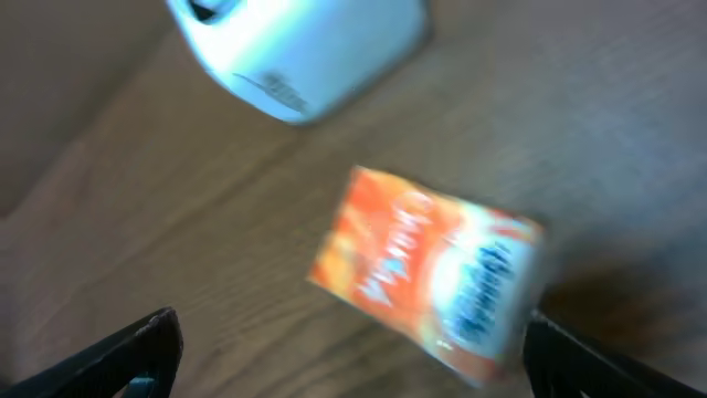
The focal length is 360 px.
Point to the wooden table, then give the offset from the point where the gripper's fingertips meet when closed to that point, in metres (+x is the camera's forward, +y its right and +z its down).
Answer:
[620, 100], offset (0.029, 0.094, -0.069)

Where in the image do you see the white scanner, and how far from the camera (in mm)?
(298, 44), 151 mm

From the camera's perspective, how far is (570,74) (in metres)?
0.133

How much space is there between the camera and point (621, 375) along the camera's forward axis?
0.062 meters

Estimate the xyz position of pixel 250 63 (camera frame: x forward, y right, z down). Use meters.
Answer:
(0.153, -0.043, -0.057)

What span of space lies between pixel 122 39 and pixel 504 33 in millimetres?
308

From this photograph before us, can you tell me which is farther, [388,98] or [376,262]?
[388,98]

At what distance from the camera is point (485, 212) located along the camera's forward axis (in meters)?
0.116

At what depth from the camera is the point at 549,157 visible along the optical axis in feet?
0.438

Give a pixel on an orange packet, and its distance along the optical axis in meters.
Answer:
(425,265), 0.120 meters

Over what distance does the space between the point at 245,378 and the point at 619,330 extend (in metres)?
0.180

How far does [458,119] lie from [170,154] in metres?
0.222

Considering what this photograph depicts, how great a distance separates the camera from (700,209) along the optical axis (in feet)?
0.358

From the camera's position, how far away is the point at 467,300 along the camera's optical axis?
0.110 meters

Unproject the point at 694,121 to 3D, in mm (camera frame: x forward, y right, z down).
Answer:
(113, 109, -24)

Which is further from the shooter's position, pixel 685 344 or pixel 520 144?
pixel 520 144

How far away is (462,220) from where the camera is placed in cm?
11.8

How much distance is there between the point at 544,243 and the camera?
0.428 ft

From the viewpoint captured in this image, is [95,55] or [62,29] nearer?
[62,29]

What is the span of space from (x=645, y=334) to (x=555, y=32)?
0.111 metres
